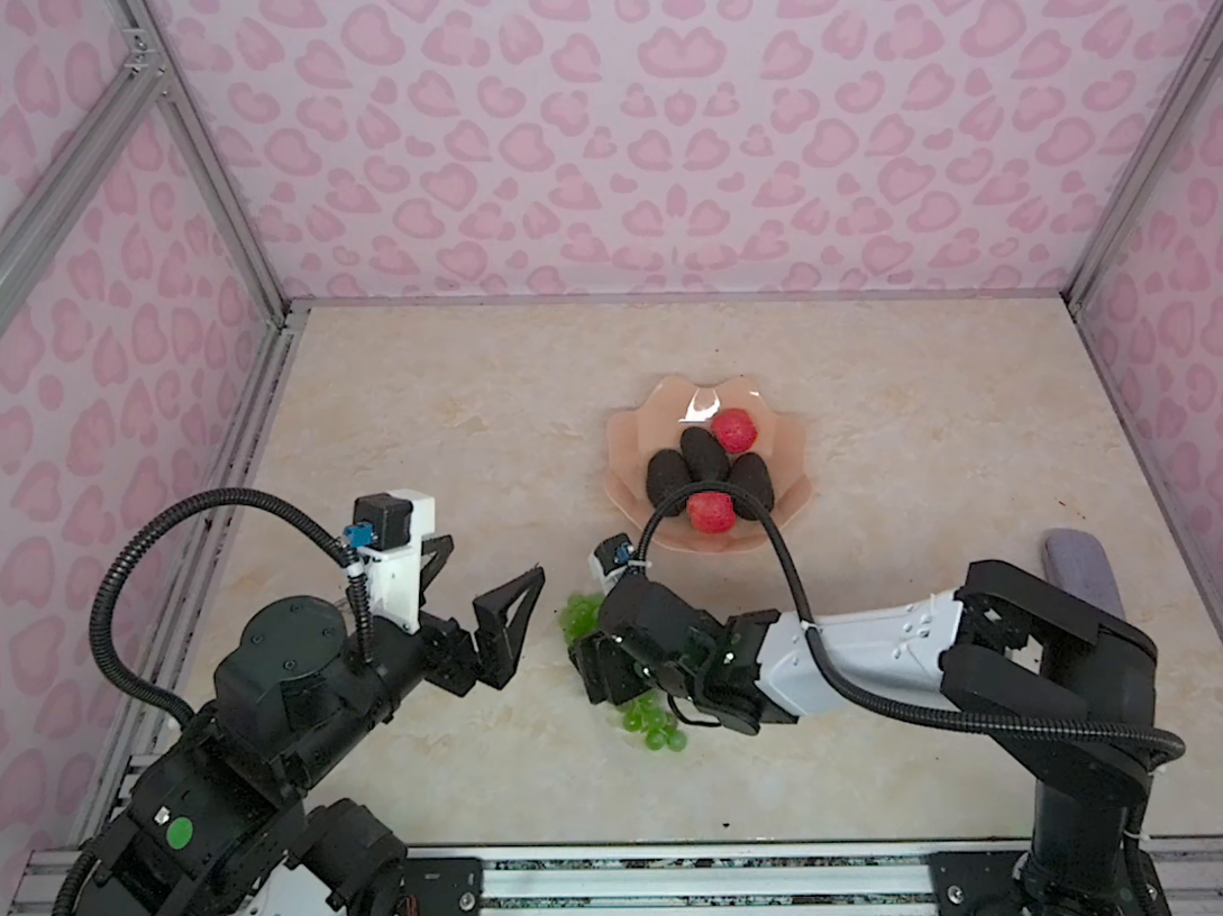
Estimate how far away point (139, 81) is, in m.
0.91
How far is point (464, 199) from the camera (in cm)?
113.3
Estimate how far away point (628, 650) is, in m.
0.70
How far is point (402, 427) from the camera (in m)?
1.10
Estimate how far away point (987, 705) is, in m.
0.47
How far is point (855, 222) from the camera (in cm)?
117.2
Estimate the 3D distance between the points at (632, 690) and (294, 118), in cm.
78.2
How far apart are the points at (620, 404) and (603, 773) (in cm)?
45.3
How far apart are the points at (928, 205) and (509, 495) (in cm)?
68.2
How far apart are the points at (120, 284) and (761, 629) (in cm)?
78.3
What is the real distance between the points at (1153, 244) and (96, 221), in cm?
127.5
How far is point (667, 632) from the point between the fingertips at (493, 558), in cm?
15.2
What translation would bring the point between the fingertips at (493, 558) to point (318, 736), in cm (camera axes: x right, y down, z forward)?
-8.1, 7.5, -15.3
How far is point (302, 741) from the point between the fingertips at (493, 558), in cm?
19.7
